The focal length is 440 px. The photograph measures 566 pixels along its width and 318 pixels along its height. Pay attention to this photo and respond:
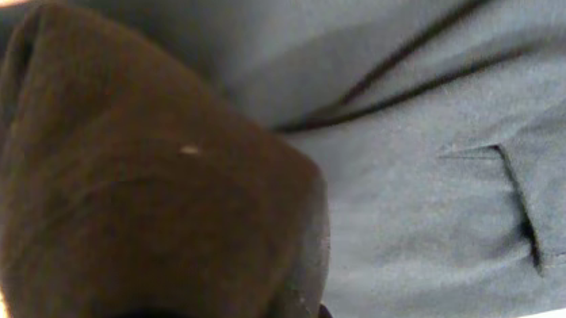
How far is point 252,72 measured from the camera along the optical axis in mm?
180

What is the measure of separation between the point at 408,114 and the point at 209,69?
8.6cm

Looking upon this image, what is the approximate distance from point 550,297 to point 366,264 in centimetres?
11.3

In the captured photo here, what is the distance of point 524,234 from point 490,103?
0.260 ft

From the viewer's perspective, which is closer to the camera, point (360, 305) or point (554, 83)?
point (554, 83)

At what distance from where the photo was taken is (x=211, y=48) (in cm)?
17.4

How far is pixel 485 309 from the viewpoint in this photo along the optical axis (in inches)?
9.58

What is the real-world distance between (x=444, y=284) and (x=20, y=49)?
223 mm

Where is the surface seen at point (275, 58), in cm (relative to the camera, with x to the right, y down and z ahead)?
(-0.3, -4.0, 17.9)

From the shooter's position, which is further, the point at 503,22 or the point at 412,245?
the point at 412,245

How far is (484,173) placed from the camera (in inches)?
8.18

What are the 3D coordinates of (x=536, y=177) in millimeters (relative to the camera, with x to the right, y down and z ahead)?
(121, 9, 208)

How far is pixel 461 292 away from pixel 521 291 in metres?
0.035

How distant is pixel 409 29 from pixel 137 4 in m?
0.107

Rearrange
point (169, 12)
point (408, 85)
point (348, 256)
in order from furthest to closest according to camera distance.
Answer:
point (348, 256) → point (408, 85) → point (169, 12)

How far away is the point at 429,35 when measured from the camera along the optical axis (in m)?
0.181

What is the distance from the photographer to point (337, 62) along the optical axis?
0.597ft

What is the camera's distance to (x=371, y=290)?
0.759 ft

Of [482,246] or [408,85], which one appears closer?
[408,85]

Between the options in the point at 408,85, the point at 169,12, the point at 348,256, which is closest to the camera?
the point at 169,12

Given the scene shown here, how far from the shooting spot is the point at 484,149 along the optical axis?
20.3 centimetres

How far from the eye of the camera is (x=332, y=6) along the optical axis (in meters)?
0.173

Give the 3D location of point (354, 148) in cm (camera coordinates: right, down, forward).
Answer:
(3.1, -0.5, 19.5)
